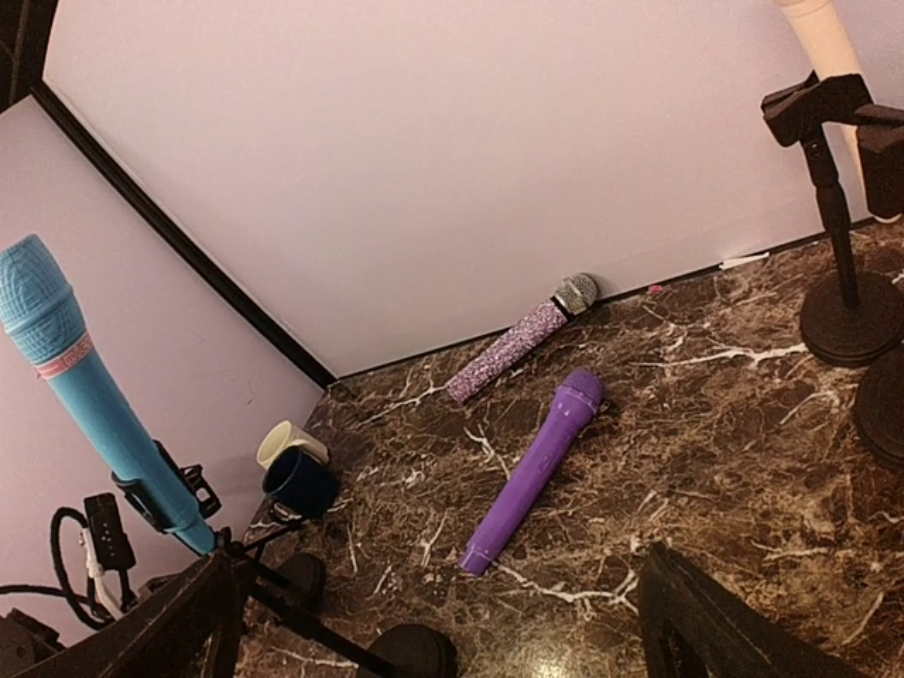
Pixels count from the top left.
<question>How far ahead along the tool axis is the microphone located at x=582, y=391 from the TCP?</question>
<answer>0.335 metres</answer>
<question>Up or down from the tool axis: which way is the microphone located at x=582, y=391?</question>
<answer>down</answer>
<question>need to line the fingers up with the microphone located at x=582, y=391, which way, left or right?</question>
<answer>right</answer>
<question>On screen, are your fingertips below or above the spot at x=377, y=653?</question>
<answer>above</answer>
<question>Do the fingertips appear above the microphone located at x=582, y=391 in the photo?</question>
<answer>no</answer>
